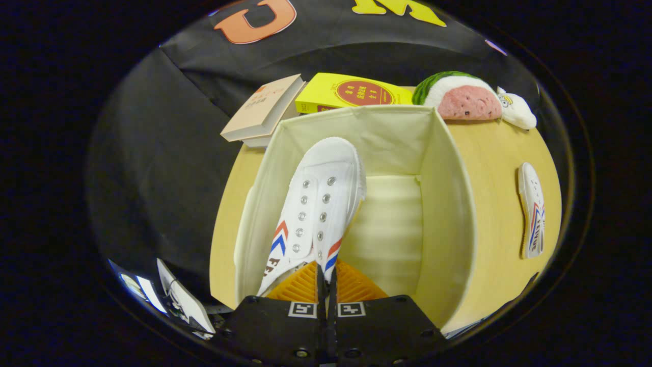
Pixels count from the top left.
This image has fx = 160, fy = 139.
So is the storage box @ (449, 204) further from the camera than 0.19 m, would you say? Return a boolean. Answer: false
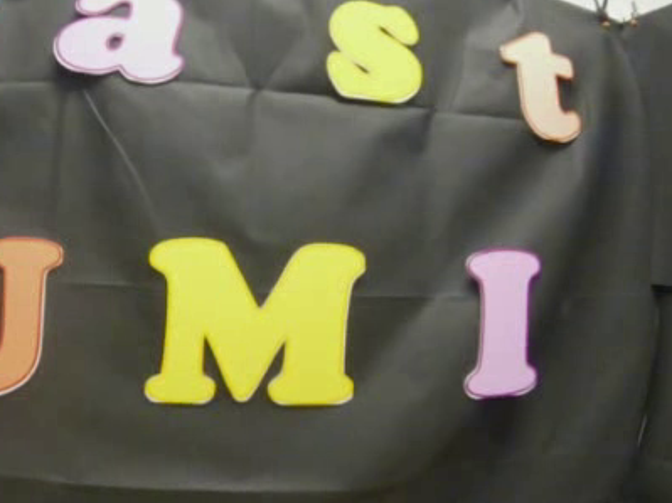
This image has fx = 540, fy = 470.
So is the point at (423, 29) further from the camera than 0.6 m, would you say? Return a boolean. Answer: true
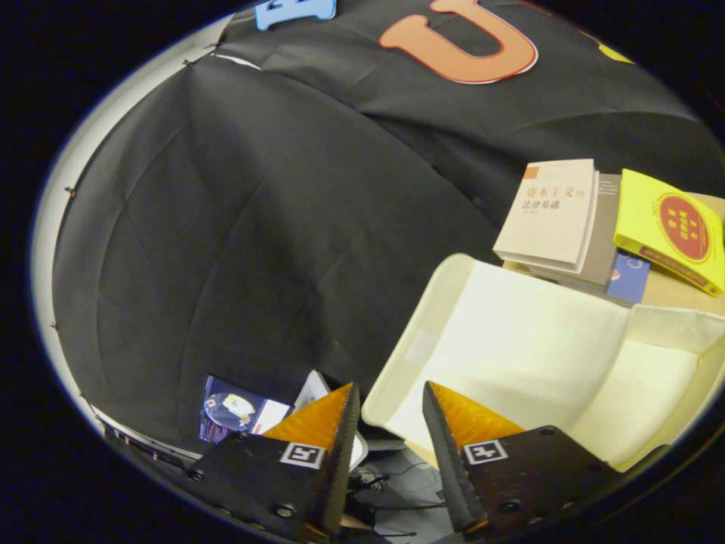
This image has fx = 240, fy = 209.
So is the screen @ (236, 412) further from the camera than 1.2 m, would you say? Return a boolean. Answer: false
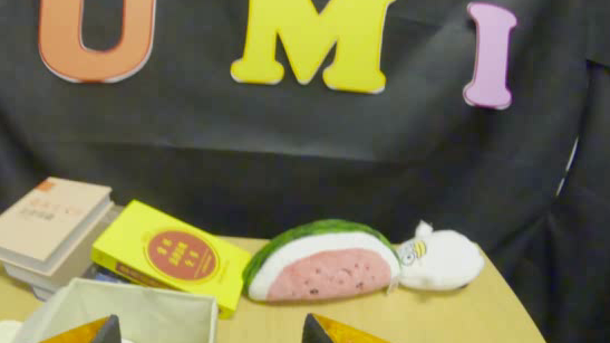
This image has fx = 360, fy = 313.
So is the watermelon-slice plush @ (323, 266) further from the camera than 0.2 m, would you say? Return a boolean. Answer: true
